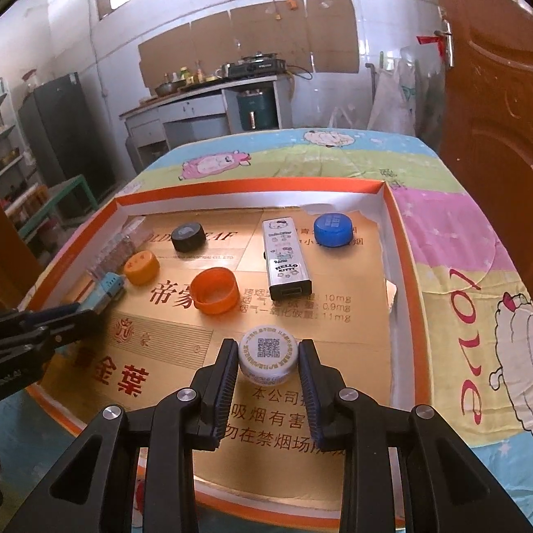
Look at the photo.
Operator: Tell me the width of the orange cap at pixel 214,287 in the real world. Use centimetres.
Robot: Roughly 2.9 centimetres
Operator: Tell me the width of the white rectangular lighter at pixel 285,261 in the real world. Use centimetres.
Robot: Roughly 2.3 centimetres
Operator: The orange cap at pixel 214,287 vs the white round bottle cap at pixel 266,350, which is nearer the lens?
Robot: The white round bottle cap
